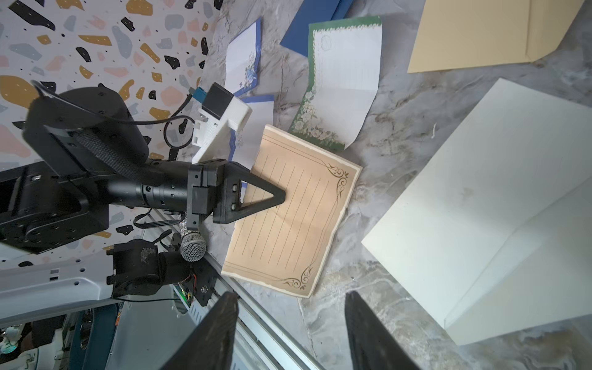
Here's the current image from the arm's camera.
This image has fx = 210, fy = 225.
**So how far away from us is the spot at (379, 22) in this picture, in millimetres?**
250 mm

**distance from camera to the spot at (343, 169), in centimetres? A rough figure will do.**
27 cm

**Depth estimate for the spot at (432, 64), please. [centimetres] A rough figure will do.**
25 cm

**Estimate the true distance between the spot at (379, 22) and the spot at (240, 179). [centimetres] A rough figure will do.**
24 cm

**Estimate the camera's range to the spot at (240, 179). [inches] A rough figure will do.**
9 in

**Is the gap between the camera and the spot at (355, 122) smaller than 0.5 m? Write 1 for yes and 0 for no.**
1

